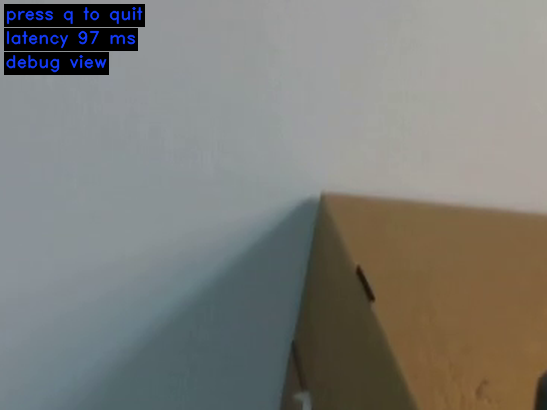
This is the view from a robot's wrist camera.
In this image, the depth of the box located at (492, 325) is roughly 49.7 cm.
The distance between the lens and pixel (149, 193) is 64.4 cm.
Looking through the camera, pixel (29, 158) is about 62.7 cm away.
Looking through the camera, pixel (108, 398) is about 71.7 cm away.
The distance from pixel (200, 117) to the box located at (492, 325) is 24.8 cm.
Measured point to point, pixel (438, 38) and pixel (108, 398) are 37.6 cm apart.
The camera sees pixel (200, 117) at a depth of 62.4 cm.
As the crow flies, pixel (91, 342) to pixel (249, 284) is 13.2 cm.
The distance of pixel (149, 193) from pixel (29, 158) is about 8.6 cm.
